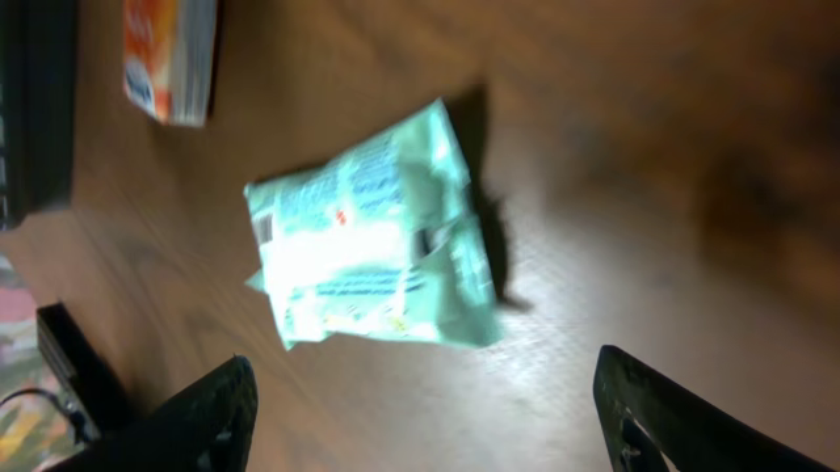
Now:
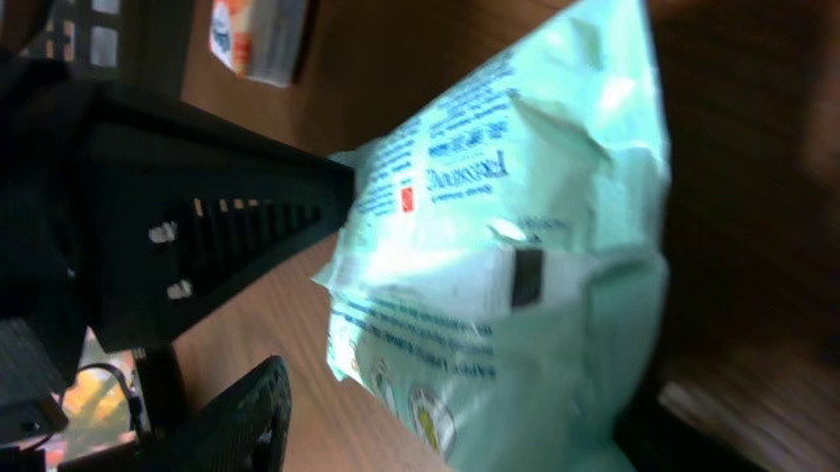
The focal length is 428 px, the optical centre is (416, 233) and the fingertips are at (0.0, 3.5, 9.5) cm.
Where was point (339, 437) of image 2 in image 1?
[289, 384]
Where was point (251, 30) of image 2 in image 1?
[170, 86]
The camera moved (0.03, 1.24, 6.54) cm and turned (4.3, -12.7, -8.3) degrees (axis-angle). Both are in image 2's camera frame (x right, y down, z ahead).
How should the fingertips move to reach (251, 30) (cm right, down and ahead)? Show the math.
In image 1: (170, 86)
Lens distortion: small
Without the rotation = (170, 86) rotated by (-4.3, 12.7, 8.3) degrees = (306, 108)
Shift in y = 108 − 30 = 78 px
Pixels from centre = 108 − 233 = -125 px
Depth = (focal length × move down − pixels from centre × move ahead) / shift = (428 × 1.24 − (-125) × 6.54) / 78 = (530.72 − (-817.5)) / 78 = 1348.22 / 78 = 17.3 cm
Right of the camera = (x − centre x) × depth / focal length = (251 − 416) × 17.3 / 428 = -6.7 cm
Down from the camera = (y − centre y) × depth / focal length = (30 − 233) × 17.3 / 428 = -8.2 cm
From the fingertips = (right, down, depth) − fingertips = (-6.7, -8.2, 17.3) − (0.0, 3.5, 9.5) = (-6.7, -11.7, 7.8) cm
Would the fingertips close on that exact spot? no
